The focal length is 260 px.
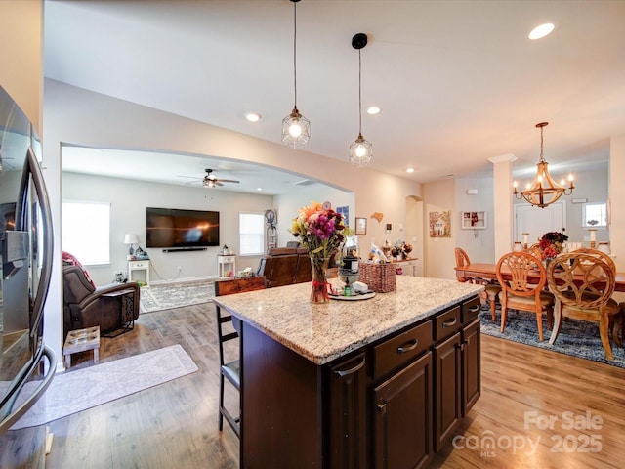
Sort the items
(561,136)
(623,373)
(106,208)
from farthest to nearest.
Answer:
(106,208), (561,136), (623,373)

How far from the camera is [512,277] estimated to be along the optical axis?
3379 millimetres

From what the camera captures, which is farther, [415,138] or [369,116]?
[415,138]

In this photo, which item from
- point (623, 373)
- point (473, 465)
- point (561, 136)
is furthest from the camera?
point (561, 136)

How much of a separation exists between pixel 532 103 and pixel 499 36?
1382 mm

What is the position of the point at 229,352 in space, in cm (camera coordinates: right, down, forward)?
(-96, 135, 298)

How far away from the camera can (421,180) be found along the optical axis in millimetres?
6641

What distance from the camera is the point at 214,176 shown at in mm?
6051

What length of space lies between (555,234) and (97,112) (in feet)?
18.5

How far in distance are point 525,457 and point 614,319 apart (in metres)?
2.64

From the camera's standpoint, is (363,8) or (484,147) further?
(484,147)

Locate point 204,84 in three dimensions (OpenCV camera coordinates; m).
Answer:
(-1.02, -1.42, 2.47)

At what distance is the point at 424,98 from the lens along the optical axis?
2.68m

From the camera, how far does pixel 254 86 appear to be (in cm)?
250

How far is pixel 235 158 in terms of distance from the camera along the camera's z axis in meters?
3.62

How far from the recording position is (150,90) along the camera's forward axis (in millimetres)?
2584

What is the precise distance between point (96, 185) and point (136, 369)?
550cm

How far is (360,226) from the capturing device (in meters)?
5.26

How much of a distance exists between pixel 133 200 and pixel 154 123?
4.62 meters

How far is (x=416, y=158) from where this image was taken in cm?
479

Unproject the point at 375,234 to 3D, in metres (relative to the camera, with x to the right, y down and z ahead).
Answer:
(1.36, -0.01, 5.62)

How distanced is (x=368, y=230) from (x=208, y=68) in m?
4.04

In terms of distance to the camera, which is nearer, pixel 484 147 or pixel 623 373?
pixel 623 373
